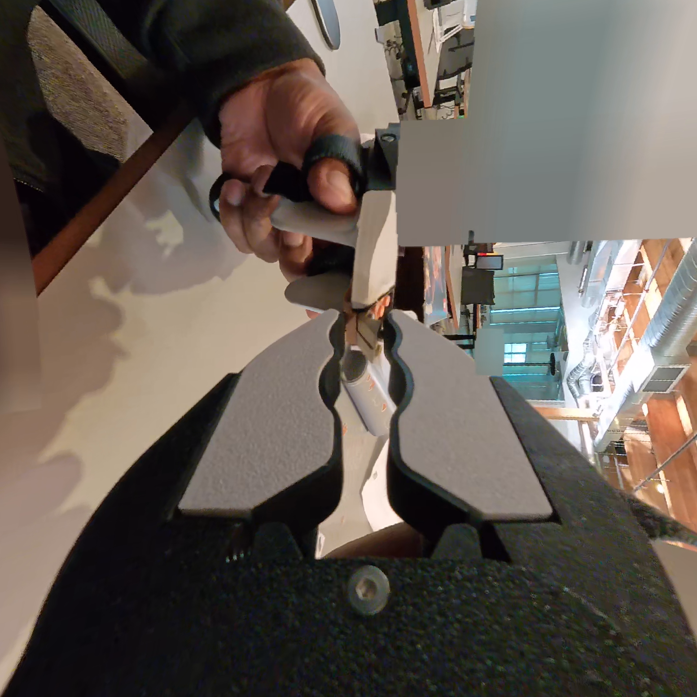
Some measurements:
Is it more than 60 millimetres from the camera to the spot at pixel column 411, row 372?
yep
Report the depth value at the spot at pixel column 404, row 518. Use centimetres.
7.7 centimetres
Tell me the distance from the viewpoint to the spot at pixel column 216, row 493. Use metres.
0.068 metres
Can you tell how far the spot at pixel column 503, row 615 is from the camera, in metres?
0.047 metres
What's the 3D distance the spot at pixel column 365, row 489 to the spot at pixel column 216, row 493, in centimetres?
48.1 centimetres
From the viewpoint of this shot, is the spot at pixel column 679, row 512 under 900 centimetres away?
yep
